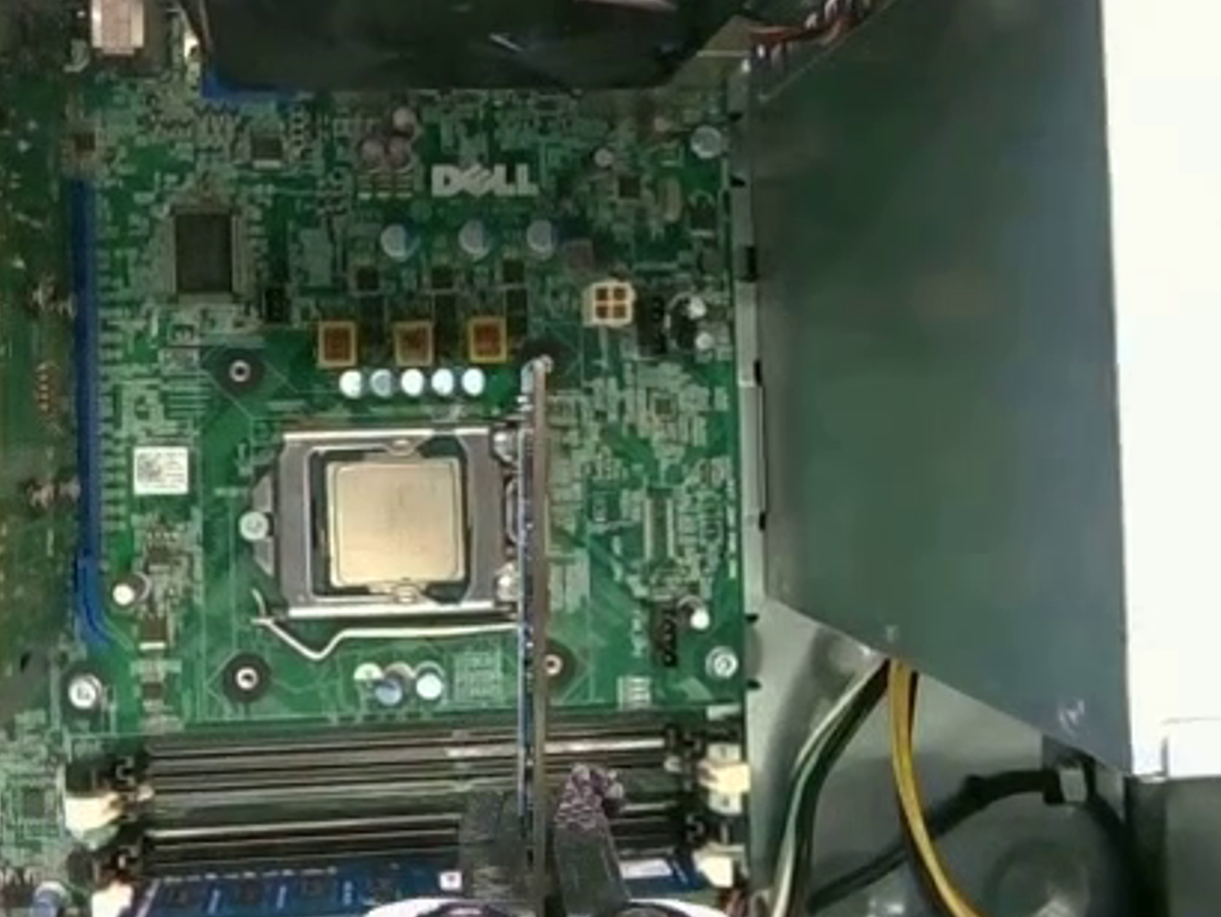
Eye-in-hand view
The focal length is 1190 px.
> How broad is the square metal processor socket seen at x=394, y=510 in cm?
3.3cm
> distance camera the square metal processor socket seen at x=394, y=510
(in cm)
28.7cm
